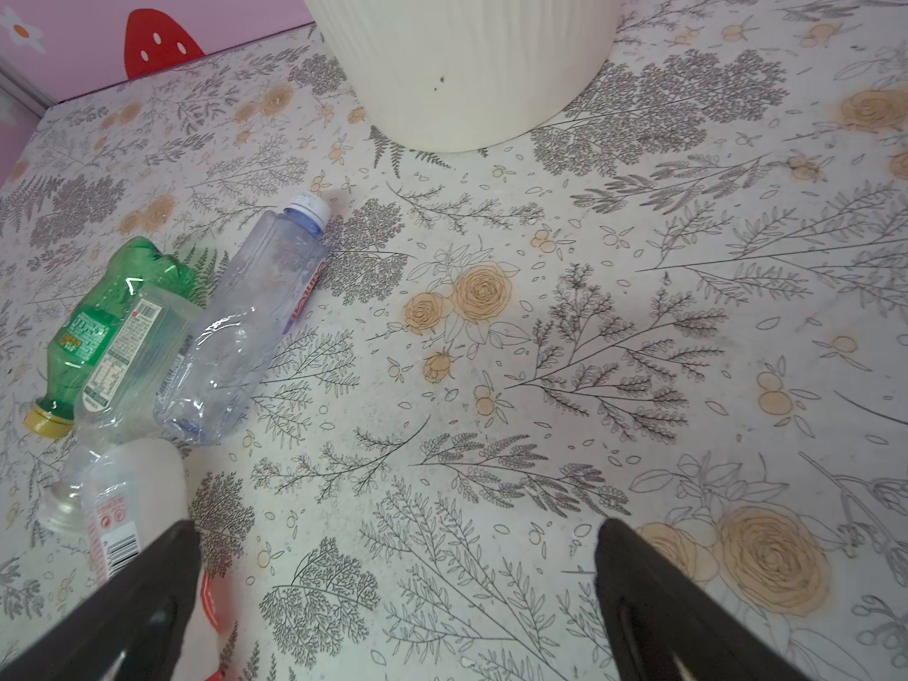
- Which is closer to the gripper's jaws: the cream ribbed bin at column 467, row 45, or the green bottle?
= cream ribbed bin
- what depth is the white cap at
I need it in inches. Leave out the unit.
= 12.0
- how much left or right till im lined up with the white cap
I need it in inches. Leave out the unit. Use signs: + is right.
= -2.6
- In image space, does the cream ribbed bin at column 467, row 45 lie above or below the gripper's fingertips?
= above
